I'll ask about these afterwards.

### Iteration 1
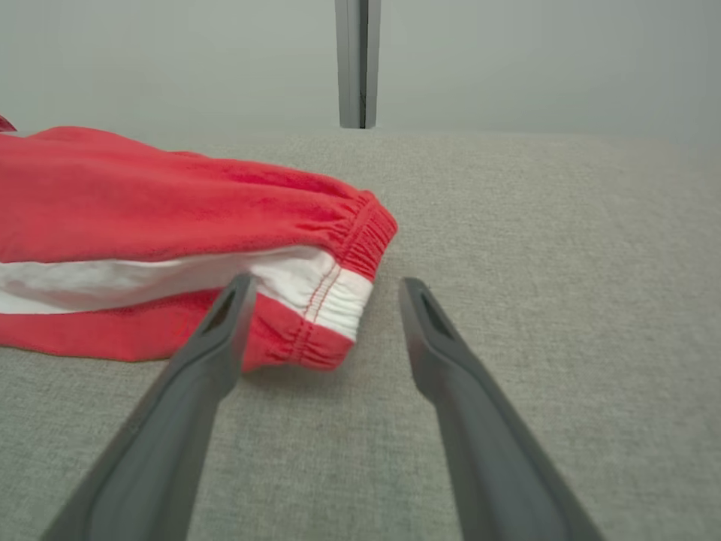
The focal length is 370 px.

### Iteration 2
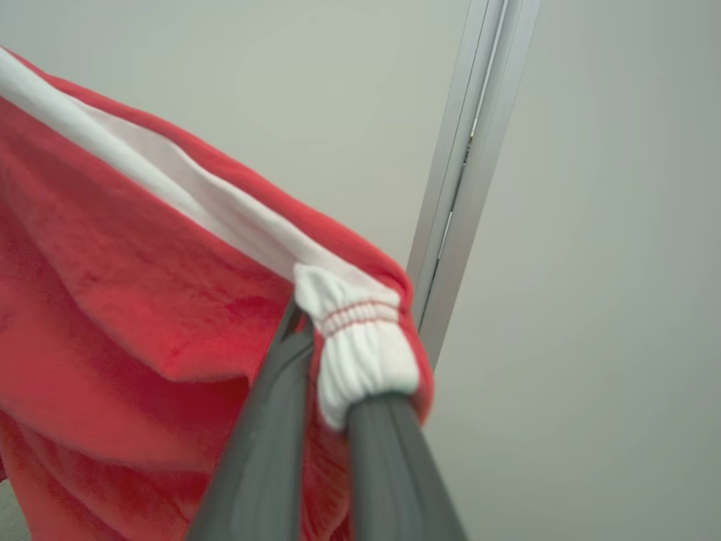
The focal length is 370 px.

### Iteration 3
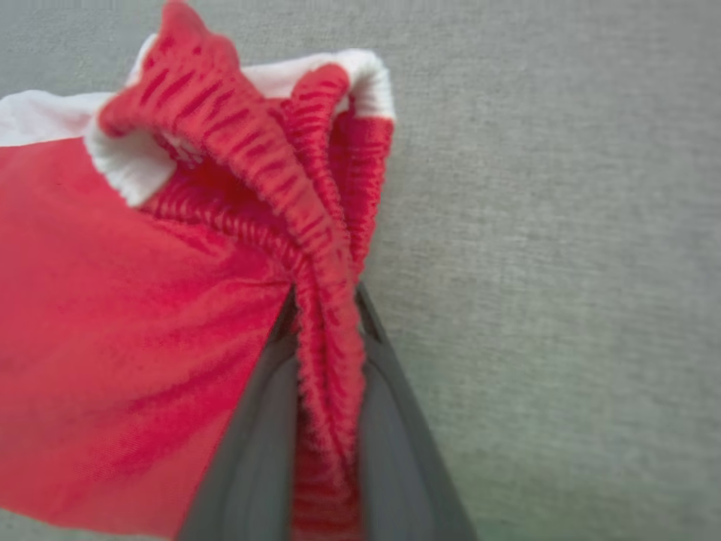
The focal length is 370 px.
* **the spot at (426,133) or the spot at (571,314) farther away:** The spot at (426,133).
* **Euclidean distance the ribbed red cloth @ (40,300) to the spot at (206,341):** 79 mm.
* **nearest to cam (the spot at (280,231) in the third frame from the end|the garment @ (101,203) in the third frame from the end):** The spot at (280,231) in the third frame from the end.
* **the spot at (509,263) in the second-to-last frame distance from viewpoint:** 472 mm.
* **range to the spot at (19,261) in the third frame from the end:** 154 mm.
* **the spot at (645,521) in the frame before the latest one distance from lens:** 481 mm.
